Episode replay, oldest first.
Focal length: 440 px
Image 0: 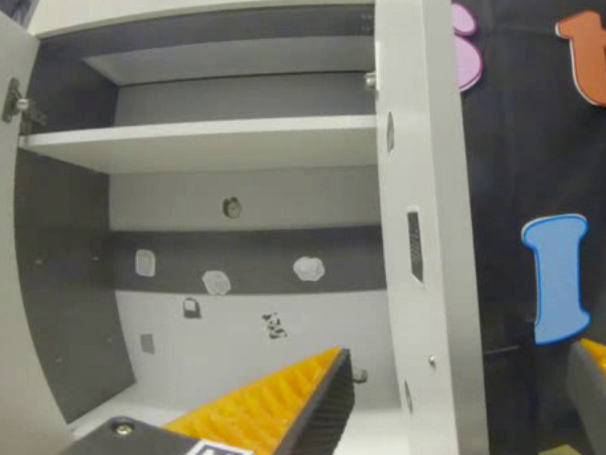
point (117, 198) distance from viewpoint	28 inches.
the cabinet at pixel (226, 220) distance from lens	28 inches.
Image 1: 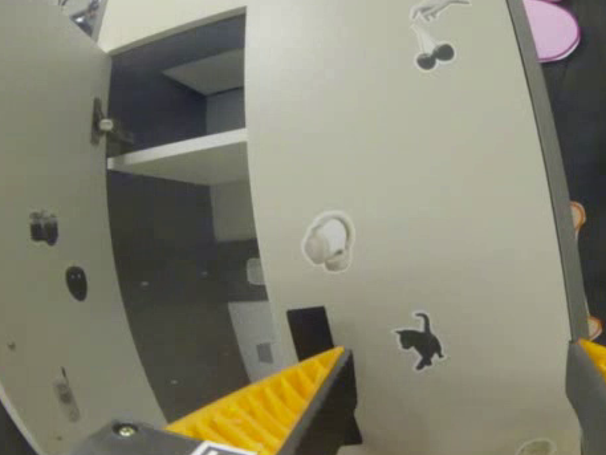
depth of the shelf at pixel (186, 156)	19 inches.
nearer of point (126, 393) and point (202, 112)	Point (126, 393).
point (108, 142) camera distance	18 inches.
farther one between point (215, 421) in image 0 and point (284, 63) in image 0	Point (284, 63) in image 0.
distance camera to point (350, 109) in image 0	26 inches.
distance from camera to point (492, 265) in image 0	30 inches.
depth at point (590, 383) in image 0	4 inches.
